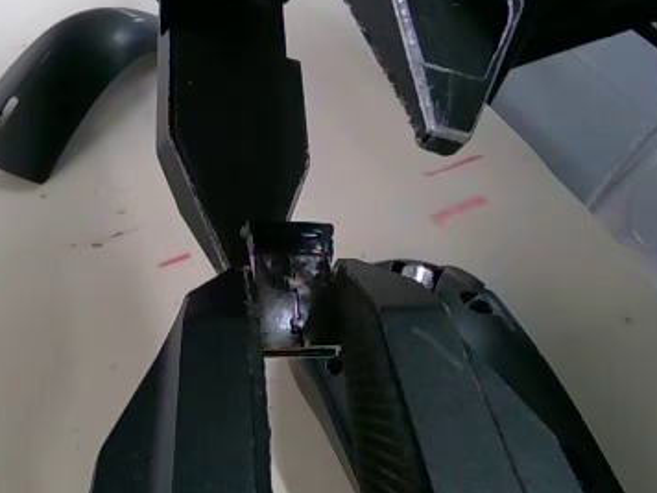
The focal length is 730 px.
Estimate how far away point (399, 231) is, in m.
0.253
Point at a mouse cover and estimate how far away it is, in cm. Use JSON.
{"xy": [50, 95], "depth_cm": 30.4}
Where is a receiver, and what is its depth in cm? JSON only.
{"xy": [285, 296], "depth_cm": 10.4}
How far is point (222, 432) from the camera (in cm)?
6.6
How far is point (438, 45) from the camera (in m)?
0.077
